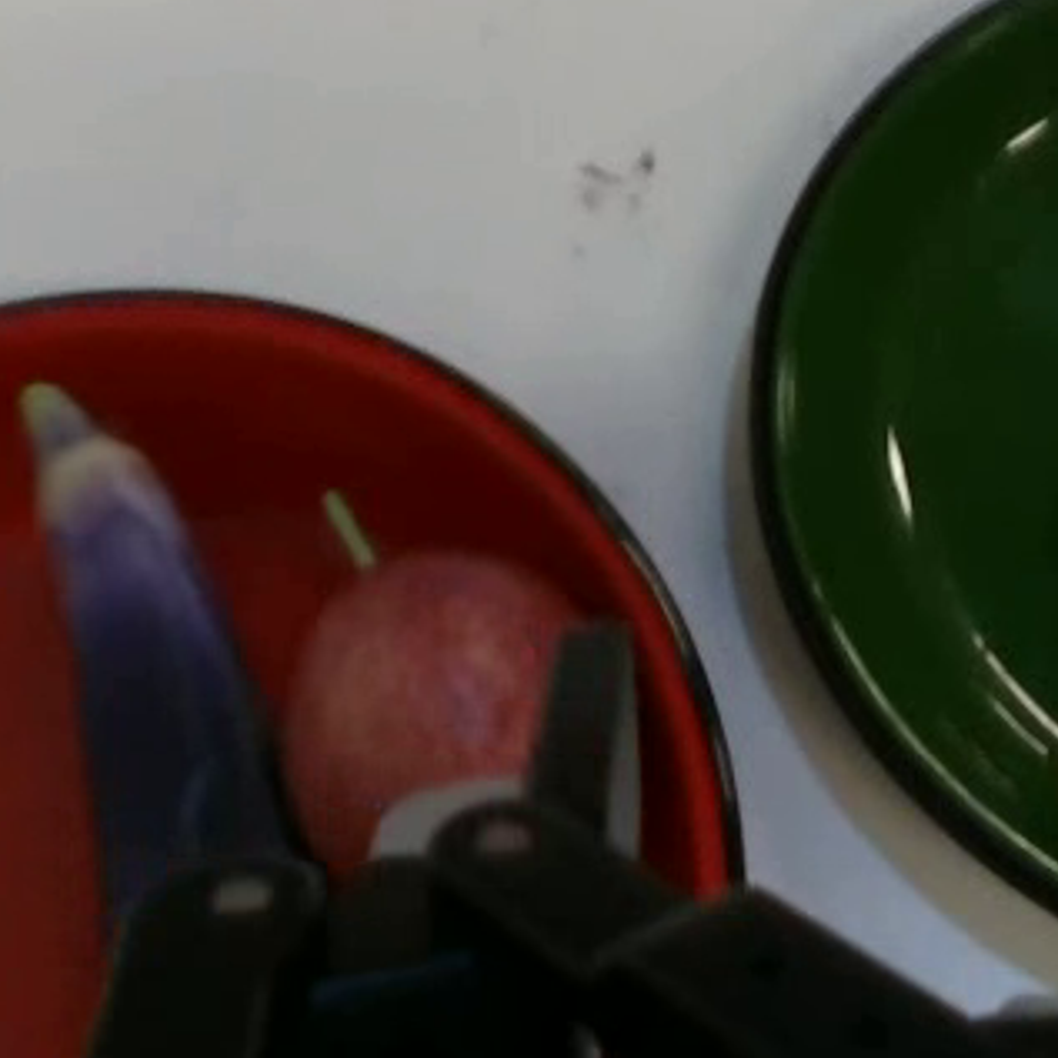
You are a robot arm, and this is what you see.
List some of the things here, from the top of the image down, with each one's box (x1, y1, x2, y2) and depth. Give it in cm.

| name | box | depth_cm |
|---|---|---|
| purple eggplant | [20, 384, 290, 924] | 35.6 |
| red round fruit | [280, 551, 581, 874] | 33.8 |

